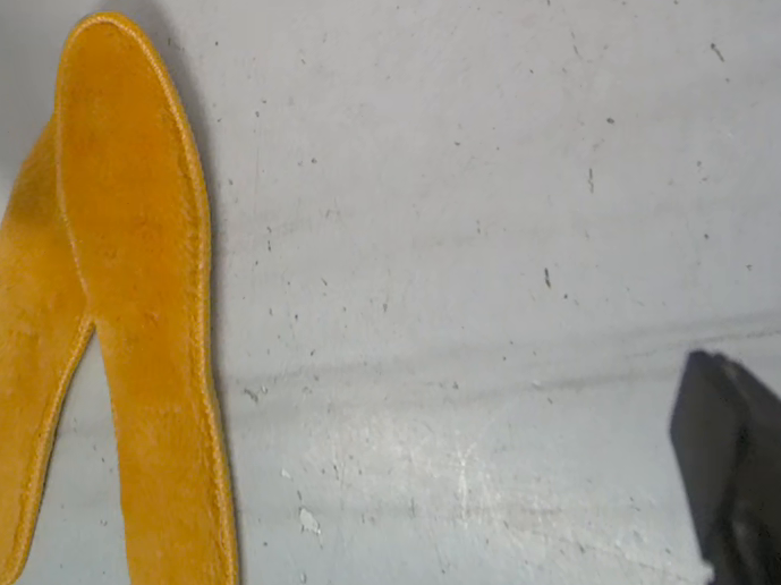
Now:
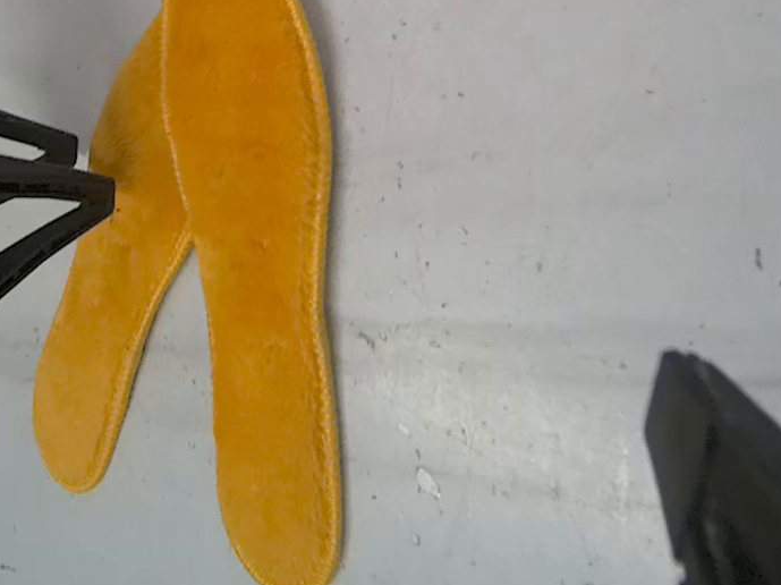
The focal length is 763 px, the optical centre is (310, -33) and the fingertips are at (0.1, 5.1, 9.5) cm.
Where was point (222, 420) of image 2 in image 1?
[127, 492]
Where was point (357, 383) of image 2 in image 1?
[245, 437]
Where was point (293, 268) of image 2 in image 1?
[181, 336]
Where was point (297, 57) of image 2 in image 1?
[175, 140]
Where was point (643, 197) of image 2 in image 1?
[460, 236]
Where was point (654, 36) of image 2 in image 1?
[457, 96]
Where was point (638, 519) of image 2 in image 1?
[477, 523]
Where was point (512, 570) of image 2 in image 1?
out of view
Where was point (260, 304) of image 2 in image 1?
[154, 374]
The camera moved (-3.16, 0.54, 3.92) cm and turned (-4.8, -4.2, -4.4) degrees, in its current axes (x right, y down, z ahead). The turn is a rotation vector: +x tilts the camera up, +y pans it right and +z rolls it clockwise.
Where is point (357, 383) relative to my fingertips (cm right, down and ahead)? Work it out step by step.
In image 1: (245, 437)
Lens distortion: small
With the camera's turn undone = (245, 437) rotated by (4.8, 4.2, 4.4) degrees = (271, 347)
Shift in x = 271 − 357 = -86 px
Pixels from centre = 271 − 310 = -39 px
Depth = (focal length × move right − pixels from centre × move ahead) / shift = (763 × (-3.16) − (-39) × 3.92) / (-86) = (-2411.08 − (-152.88)) / (-86) = -2258.2 / (-86) = 26.3 cm
Right of the camera ≈ 1.6 cm
Down from the camera ≈ 13.4 cm
Offset = (right, down, depth) − fingertips = (1.6, 13.4, 26.3) − (0.1, 5.1, 9.5) = (1.5, 8.3, 16.8) cm
Between the fingers? no
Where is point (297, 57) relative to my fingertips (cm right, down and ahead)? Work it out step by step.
In image 1: (175, 140)
Lens distortion: small
With the camera's turn undone = (175, 140) rotated by (4.8, 4.2, 4.4) degrees = (223, 64)
Shift in x = 223 − 297 = -74 px
Pixels from centre = 223 − 310 = -87 px
Depth = (focal length × move right − pixels from centre × move ahead) / shift = (763 × (-3.16) − (-87) × 3.92) / (-74) = (-2411.08 − (-341.04)) / (-74) = -2070.04 / (-74) = 28.0 cm
Right of the camera ≈ -0.5 cm
Down from the camera ≈ 3.1 cm
Offset = (right, down, depth) − fingertips = (-0.5, 3.1, 28.0) − (0.1, 5.1, 9.5) = (-0.6, -2.0, 18.5) cm
Between the fingers? no
